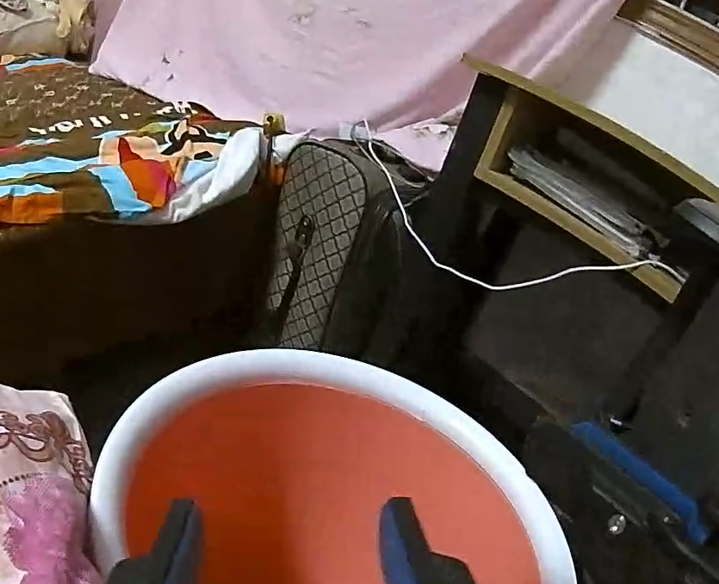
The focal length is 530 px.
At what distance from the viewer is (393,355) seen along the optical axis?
806mm

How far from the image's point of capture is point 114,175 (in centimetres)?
65.0

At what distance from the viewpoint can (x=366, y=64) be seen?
1112 mm

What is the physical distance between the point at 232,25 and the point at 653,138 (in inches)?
41.62

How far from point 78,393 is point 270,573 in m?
0.42

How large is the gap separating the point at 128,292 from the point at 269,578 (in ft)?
1.43

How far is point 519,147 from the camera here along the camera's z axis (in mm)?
676

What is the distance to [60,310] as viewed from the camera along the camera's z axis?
0.60 metres

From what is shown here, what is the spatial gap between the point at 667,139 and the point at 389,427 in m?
0.79

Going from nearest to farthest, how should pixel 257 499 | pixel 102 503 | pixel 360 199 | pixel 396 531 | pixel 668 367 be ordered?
pixel 396 531 → pixel 102 503 → pixel 668 367 → pixel 257 499 → pixel 360 199

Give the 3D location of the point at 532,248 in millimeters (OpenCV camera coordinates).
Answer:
(329, -89, 972)

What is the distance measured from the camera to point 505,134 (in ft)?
2.12

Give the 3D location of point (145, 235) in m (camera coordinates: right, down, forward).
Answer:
(-0.277, -0.082, 0.658)

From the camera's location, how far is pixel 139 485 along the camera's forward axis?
237 mm

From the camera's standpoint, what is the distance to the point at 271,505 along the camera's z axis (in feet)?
1.28

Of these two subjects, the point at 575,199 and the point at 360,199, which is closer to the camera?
the point at 575,199

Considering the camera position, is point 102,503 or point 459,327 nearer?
point 102,503

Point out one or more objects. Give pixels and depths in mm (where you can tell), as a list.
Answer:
- white cable [496,287]
- dark quilted suitcase [338,250]: 815 mm
- wooden shelf [579,181]: 651 mm
